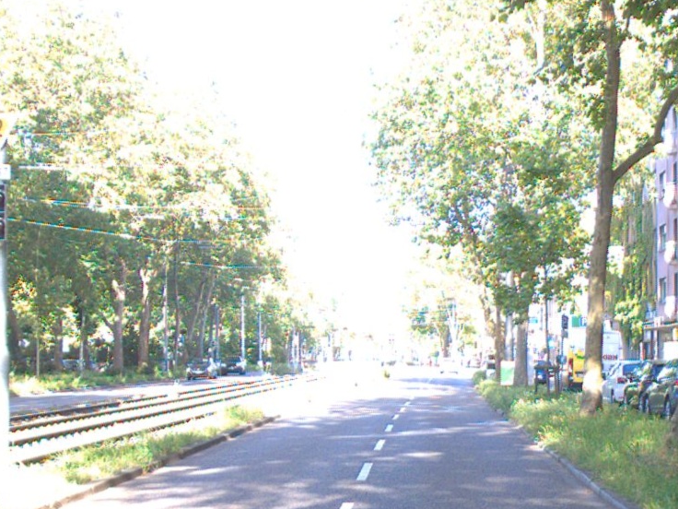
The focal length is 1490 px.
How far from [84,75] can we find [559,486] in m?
46.1

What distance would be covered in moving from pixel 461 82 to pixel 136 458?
33.0m

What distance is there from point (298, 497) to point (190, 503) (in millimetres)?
1233

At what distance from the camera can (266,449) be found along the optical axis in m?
24.3

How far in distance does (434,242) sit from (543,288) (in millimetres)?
32206

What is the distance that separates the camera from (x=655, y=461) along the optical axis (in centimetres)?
1799

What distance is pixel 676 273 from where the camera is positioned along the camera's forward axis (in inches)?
3085

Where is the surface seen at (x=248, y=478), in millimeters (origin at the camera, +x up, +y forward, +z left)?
(-2673, 18733, 1137)

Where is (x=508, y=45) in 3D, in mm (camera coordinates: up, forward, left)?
(7280, 54703, -6248)

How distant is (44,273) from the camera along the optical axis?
7577 cm

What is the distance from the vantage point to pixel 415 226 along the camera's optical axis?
71.3m

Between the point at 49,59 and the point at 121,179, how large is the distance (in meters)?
7.35

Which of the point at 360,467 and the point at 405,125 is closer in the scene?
the point at 360,467

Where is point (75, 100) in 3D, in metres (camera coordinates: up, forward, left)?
(5.92, 61.99, 10.62)

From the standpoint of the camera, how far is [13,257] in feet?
263

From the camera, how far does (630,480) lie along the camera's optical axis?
15.8 metres

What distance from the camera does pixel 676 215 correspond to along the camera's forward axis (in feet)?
256

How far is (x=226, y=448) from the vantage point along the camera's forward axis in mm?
24120

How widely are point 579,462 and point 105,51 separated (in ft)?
150
